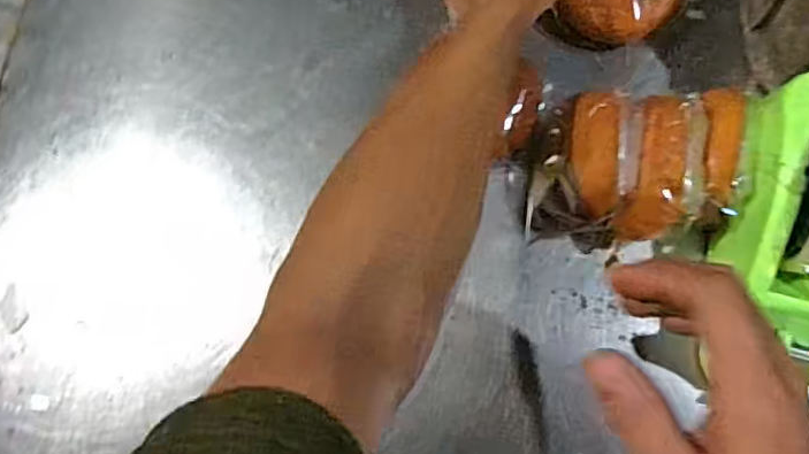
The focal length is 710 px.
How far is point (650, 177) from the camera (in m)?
0.437
